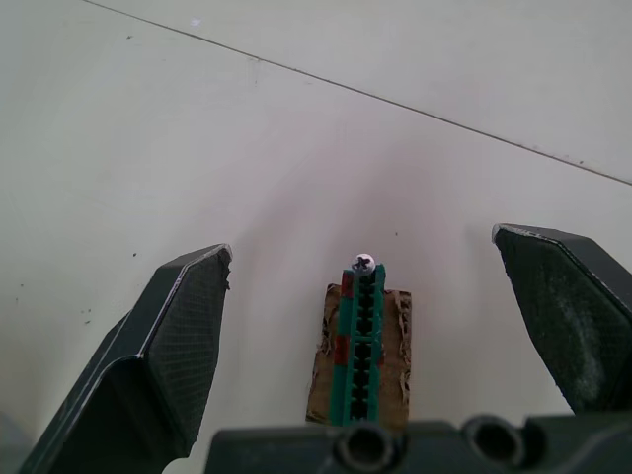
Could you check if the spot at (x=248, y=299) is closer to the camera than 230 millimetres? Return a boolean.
true

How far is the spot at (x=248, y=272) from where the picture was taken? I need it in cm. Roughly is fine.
Looks like 12 centimetres.

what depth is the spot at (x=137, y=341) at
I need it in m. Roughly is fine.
Its depth is about 0.06 metres.

